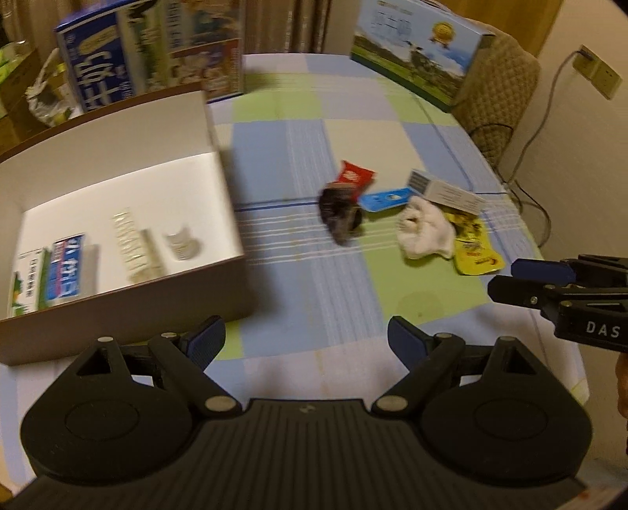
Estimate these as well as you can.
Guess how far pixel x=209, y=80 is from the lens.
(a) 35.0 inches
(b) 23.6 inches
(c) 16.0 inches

c

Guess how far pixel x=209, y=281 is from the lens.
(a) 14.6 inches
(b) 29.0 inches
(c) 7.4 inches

c

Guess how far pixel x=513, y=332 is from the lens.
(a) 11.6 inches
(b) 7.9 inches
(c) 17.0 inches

a

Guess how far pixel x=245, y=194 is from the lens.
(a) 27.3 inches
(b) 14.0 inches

b

